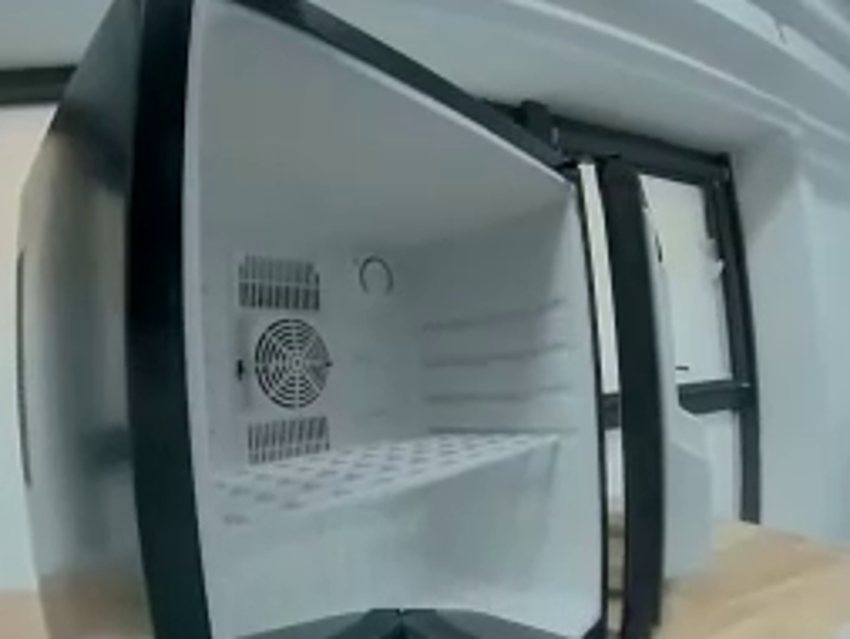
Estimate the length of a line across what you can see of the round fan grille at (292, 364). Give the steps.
Actual span ≈ 7.8 cm
Edges: (292, 321), (292, 408)
Span in the image = 408 − 321 = 87 px
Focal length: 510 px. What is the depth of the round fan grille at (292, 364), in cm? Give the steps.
Distance = focal length × actual span ÷ span in the image = 510 × 7.8 ÷ 87 = 45.7 cm
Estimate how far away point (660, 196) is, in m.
1.537
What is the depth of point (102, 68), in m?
0.200
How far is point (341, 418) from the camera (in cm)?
49.7
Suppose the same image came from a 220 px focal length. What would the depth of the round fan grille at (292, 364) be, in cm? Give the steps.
Distance = focal length × actual span ÷ span in the image = 220 × 7.8 ÷ 87 = 19.7 cm
